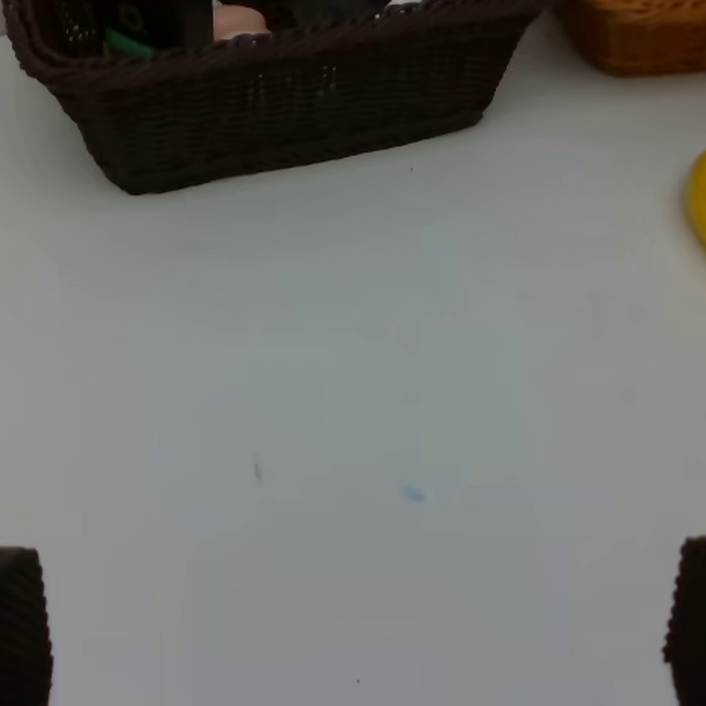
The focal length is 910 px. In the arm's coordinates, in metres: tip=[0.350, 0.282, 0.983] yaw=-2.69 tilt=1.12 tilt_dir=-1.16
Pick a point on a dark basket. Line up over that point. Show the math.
Dark basket: pixel (280, 94)
Spot straight below the gripper: below the image
Error right in the image ≈ -0.014 m
Error up in the image ≈ 0.338 m
Image right, in the arm's axes = (cos(yaw), sin(yaw)) = (cos(-2.69), sin(-2.69)) = (-0.900, -0.436)
Image up, in the arm's axes = (-sin(yaw), cos(yaw)) = (0.436, -0.900)
Move = error right × image right + error up × image up = -0.014 × (-0.900, -0.436) + 0.338 × (0.436, -0.900) = (0.160, -0.298) m
Goal = tip + move = (0.350, 0.282) + (0.160, -0.298) = (0.510, -0.016) m
Length of the move = √(0.160² + (-0.298)²) = 0.338 m
Lined up before the move (within 0.02 m)? 0.338 ≥ 0.02, so no
